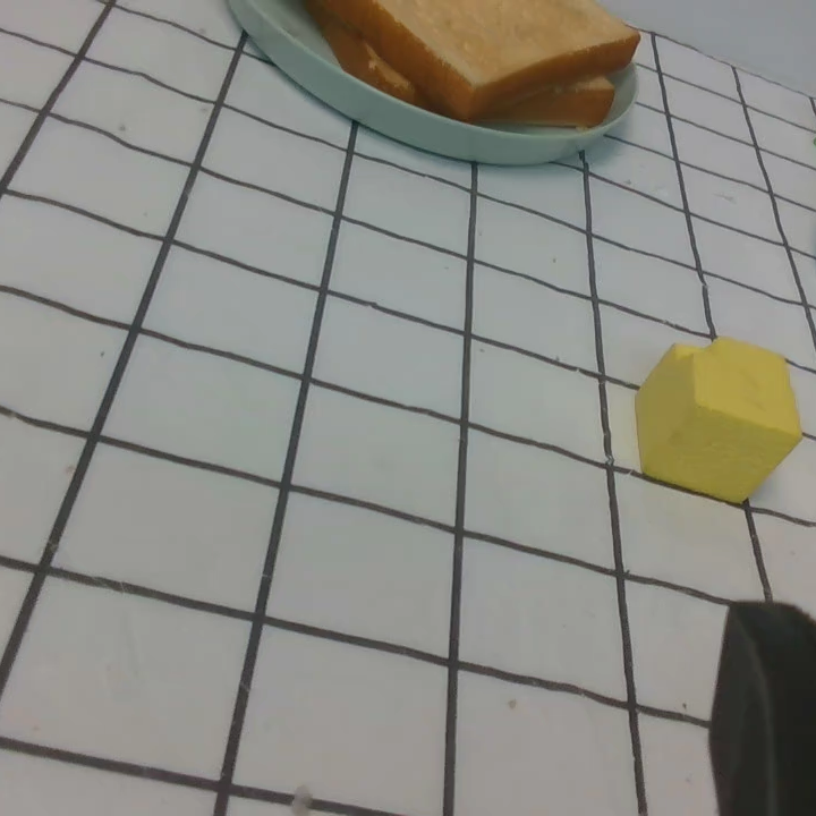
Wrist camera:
Measure the width of the yellow cube located at (715, 421) from the image. [cm]
5.2 centimeters

